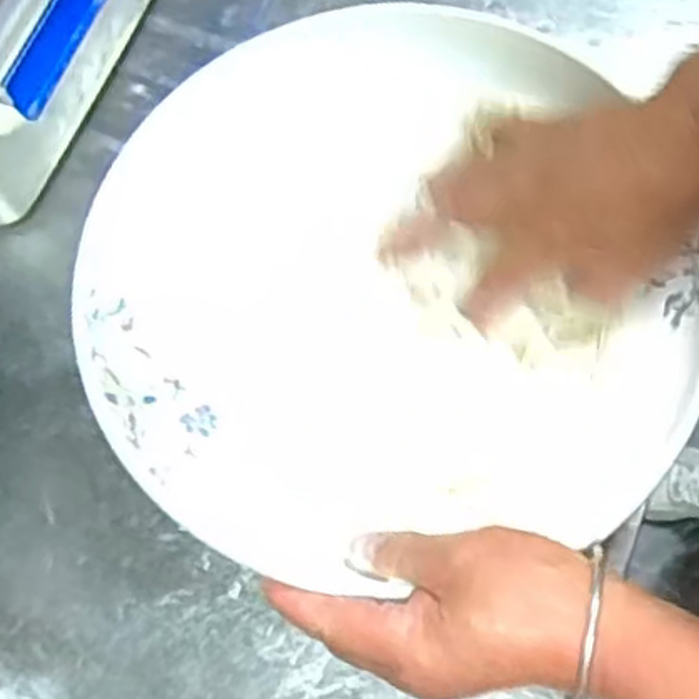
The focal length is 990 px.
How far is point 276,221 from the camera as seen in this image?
0.529 m

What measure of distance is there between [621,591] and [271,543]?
0.157 m

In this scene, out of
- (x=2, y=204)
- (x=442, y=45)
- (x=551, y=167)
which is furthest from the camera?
(x=2, y=204)

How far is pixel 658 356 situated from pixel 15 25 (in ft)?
1.169

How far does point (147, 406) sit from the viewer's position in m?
0.484

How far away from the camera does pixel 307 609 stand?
42.5cm

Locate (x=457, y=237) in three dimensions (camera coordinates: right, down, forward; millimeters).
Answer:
(55, -57, 494)

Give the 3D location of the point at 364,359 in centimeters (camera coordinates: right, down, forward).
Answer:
(0.8, 0.5, 53.2)

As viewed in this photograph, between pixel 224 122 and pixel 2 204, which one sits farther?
pixel 2 204

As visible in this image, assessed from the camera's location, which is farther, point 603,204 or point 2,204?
point 2,204

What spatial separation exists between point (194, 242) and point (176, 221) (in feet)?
0.048

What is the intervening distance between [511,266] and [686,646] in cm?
19.1

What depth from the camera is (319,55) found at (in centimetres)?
51.1

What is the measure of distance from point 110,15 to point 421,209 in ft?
0.815

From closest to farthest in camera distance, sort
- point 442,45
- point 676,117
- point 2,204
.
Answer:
point 676,117
point 442,45
point 2,204

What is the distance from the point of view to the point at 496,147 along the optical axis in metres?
0.488

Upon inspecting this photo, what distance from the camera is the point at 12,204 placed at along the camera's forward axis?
1.918ft

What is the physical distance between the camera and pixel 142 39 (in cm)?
62.3

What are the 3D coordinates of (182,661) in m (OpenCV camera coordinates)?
(-0.082, 0.154, 0.507)

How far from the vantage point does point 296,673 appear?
49.9 centimetres

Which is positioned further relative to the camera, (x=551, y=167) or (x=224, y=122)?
(x=224, y=122)

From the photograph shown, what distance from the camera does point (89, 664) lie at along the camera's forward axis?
20.16 inches

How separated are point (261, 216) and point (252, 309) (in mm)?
50
